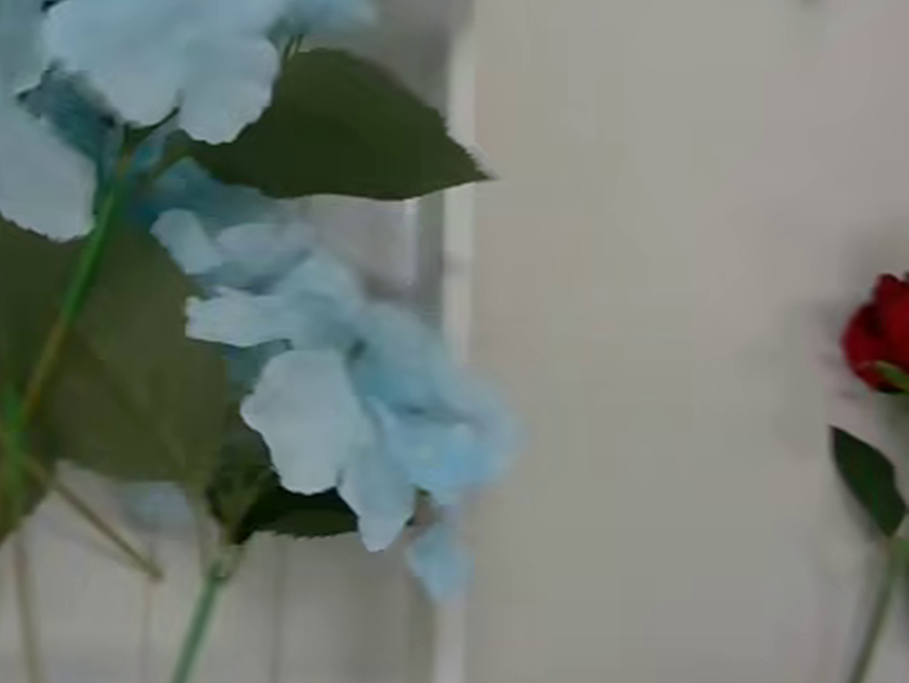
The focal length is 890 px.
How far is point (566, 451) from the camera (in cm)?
40.8
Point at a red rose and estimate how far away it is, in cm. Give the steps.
Location: (876, 329)
Edges: (875, 290), (875, 387)
Span in the image = 387 - 290 = 97 px
True span ≈ 4.9 cm
Distance from the camera = focal length · true span / span in the image = 890 · 4.9 / 97 = 45.0 cm
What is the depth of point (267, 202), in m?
0.335
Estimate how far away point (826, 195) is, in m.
0.471
